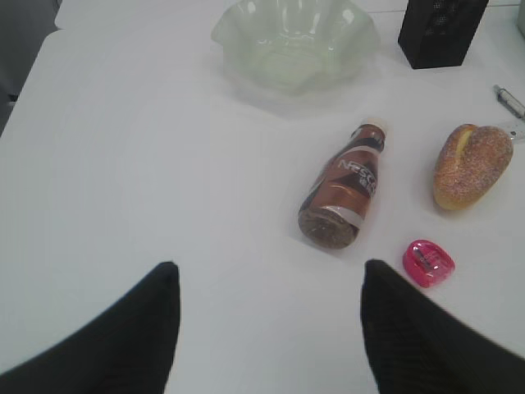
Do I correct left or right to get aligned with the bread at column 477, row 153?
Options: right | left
right
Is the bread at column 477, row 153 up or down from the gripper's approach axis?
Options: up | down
down
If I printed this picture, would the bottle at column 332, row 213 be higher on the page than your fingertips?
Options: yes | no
yes
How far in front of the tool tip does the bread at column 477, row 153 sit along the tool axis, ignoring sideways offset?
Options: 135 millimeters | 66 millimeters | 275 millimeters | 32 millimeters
275 millimeters
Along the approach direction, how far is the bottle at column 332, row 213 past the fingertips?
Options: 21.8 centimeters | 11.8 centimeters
21.8 centimeters
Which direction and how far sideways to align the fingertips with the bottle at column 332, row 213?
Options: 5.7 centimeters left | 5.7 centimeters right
5.7 centimeters right
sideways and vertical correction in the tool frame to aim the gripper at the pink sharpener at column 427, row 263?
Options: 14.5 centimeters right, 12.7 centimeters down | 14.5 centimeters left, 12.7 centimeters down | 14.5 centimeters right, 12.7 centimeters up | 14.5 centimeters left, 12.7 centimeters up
14.5 centimeters right, 12.7 centimeters down
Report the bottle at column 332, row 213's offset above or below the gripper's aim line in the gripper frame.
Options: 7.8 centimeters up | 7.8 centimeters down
7.8 centimeters down
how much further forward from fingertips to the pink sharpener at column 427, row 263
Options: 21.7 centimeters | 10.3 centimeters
21.7 centimeters
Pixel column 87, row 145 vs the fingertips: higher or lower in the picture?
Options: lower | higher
higher
